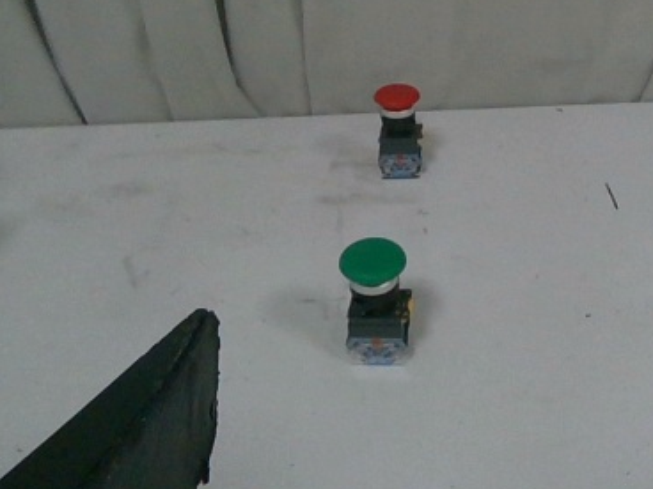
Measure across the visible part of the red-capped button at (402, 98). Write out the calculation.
True size ≈ 3.6 cm
Endpoints: (375, 98), (419, 98)
Size in the image = 419 - 375 = 44 px
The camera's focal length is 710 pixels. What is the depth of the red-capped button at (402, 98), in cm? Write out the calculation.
Distance = focal length × true size / size in the image = 710 × 3.6 / 44 = 58.1 cm
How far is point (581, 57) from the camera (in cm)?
68.0
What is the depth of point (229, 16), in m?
0.630
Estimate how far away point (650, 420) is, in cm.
39.4
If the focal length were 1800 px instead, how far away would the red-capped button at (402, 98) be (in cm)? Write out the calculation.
Distance = focal length × true size / size in the image = 1800 × 3.6 / 44 = 147.3 cm
